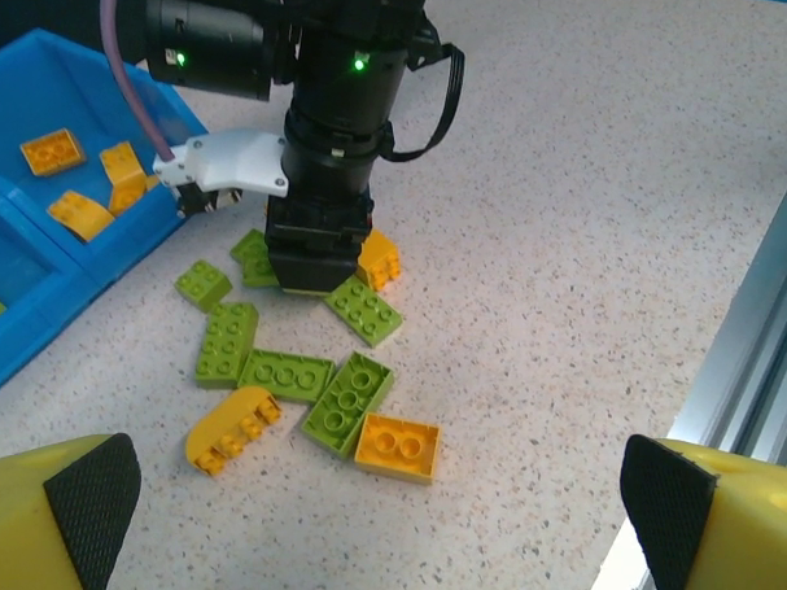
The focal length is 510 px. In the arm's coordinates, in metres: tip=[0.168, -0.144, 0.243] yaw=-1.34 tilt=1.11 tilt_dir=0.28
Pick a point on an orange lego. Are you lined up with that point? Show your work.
Orange lego: at (398, 445)
Where the gripper would land, going straight down: (422, 586)
Offset right in the picture: about -0.011 m
Offset up in the picture: about 0.075 m
Picture right, in the arm's axes = (cos(yaw), sin(yaw)) = (cos(-1.34), sin(-1.34)) = (0.229, -0.973)
Picture up, in the arm's axes = (-sin(yaw), cos(yaw)) = (0.973, 0.229)
Move = offset right * picture right + offset up * picture up = -0.011 * (0.229, -0.973) + 0.075 * (0.973, 0.229) = (0.070, 0.028) m
Goal = tip + move = (0.168, -0.144) + (0.070, 0.028) = (0.238, -0.116) m
Length of the move = sqrt(0.070^2 + 0.028^2) = 0.075 m
Lined up (within 0.02 m)? 0.075 >= 0.02, so no
